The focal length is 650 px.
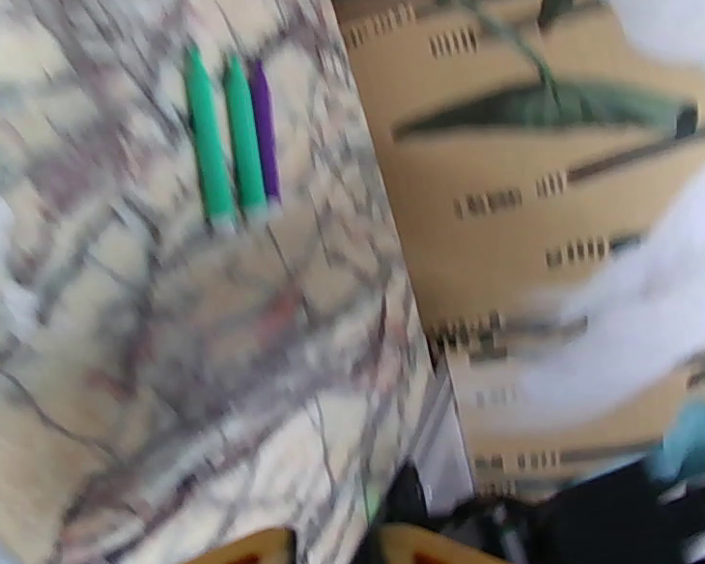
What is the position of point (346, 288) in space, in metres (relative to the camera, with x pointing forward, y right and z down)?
(0.566, -0.006, 0.005)

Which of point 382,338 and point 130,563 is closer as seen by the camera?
point 130,563

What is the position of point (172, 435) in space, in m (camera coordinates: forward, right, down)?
(0.325, -0.094, 0.082)

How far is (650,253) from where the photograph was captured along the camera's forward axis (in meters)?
0.706

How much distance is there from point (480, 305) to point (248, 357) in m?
0.443

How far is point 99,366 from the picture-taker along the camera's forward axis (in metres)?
0.286

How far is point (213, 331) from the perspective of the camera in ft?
1.234

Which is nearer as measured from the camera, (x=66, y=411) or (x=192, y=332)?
(x=66, y=411)

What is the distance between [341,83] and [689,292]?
0.479 meters

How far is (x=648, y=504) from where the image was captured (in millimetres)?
137

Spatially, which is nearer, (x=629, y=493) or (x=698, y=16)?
(x=629, y=493)

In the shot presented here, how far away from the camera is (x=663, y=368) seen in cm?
74.6

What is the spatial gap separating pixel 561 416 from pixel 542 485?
0.390 ft

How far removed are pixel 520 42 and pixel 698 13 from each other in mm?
218

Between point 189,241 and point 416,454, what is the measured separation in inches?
15.70

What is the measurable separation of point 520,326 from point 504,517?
1.935ft

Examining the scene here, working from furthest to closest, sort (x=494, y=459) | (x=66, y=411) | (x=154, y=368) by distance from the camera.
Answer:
1. (x=494, y=459)
2. (x=154, y=368)
3. (x=66, y=411)

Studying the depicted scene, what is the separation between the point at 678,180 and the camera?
66.7cm

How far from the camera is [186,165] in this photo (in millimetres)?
375

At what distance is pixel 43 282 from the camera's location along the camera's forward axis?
26.1 cm

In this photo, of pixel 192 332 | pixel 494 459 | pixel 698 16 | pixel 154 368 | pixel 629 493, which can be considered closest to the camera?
pixel 629 493

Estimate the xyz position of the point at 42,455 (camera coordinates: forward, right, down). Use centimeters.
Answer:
(24.3, -13.0, 7.6)

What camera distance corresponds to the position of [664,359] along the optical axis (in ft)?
2.437
